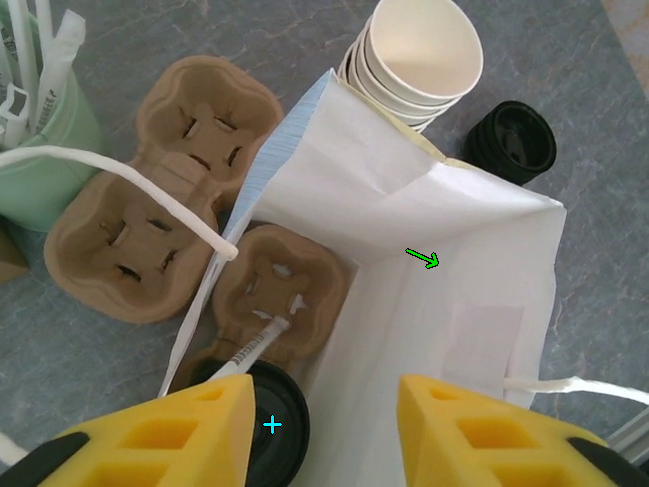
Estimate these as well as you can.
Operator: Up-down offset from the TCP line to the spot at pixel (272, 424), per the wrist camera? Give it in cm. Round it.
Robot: down by 13 cm
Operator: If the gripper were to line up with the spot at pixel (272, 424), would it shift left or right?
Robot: left
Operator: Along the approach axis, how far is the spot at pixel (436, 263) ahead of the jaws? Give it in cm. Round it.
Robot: 13 cm
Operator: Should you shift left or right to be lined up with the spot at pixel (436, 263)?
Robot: right
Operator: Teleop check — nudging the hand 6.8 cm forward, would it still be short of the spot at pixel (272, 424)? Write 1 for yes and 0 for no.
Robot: 1
